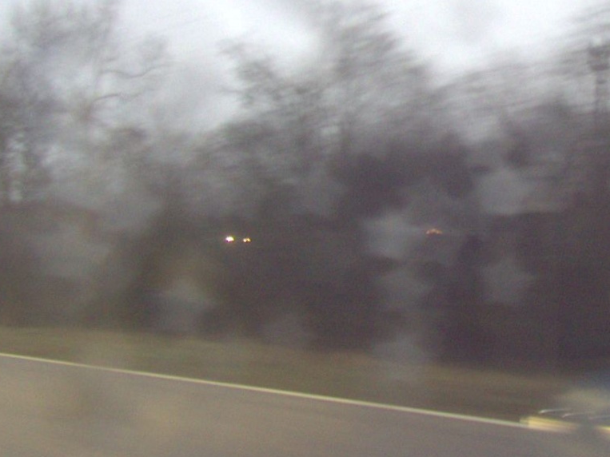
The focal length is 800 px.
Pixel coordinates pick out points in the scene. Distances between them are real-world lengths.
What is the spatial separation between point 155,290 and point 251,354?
874 centimetres

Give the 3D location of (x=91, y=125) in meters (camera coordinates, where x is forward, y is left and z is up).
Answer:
(44.10, 10.69, 5.09)

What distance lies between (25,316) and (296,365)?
17396 millimetres

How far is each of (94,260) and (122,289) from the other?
2.43m

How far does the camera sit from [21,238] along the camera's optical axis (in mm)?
29367

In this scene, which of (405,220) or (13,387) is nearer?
(13,387)

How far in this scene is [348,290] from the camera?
17395mm

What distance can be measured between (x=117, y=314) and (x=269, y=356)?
34.1ft

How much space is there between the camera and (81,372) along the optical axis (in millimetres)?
12585

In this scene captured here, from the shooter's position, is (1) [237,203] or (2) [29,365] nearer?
(2) [29,365]

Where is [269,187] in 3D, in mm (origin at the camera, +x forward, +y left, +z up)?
(20358, 786, 978)

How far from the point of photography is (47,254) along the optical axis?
3081 centimetres

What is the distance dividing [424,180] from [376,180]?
1.57 meters

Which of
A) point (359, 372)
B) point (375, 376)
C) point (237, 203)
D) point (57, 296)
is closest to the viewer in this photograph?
point (375, 376)

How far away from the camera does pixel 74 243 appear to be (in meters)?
26.6

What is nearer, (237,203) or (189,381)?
(189,381)

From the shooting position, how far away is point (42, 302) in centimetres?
2724

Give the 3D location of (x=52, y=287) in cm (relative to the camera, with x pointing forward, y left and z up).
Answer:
(2704, 777, -183)

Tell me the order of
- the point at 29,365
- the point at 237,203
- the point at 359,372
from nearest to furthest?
the point at 359,372
the point at 29,365
the point at 237,203

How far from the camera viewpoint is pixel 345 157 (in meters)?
17.9

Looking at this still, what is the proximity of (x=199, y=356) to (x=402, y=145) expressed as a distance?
20.1ft

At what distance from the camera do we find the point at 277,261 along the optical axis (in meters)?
19.5

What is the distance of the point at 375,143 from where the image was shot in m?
16.6
